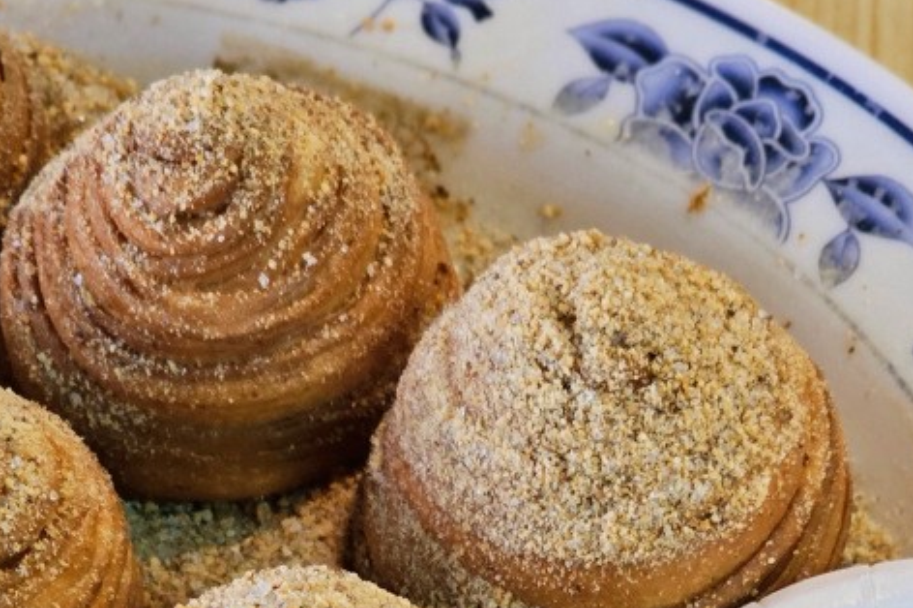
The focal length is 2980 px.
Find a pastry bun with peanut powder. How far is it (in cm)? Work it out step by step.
Position in the image: (598, 465)
Edge pixels: (366, 574), (811, 361)
Span in pixels = sqrt((811 - 366)**2 + (574 - 361)**2) = 493 px
True span ~ 4.8 cm
Distance = focal length * true span / span in pixels = 2980 * 4.8 / 493 = 29.0 cm
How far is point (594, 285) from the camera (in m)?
0.287
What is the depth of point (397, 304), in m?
0.312
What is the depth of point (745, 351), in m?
0.293
